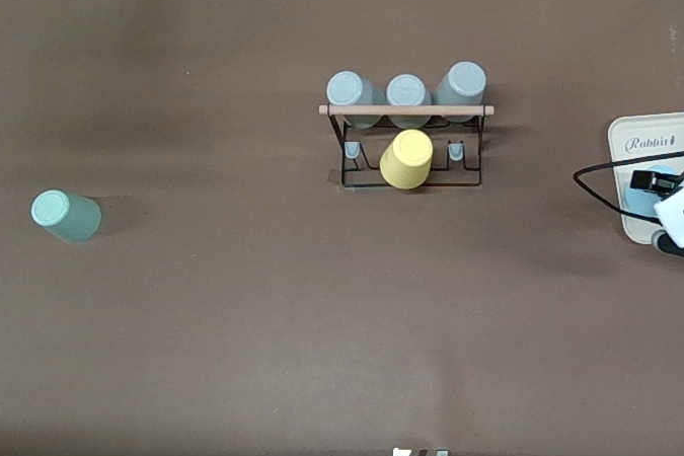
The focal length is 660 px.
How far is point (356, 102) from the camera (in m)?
0.967
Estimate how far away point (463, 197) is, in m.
1.101
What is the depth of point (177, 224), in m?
1.085
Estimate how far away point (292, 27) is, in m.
1.205
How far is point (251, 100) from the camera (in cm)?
115.8
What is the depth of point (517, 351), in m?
1.021
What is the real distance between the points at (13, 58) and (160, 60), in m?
0.263
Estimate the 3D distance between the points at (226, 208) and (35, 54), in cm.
46.9
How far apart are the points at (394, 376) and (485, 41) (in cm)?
59.7
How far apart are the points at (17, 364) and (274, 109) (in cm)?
55.6
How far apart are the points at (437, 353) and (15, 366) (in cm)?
64.5
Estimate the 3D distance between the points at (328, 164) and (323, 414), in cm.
39.7
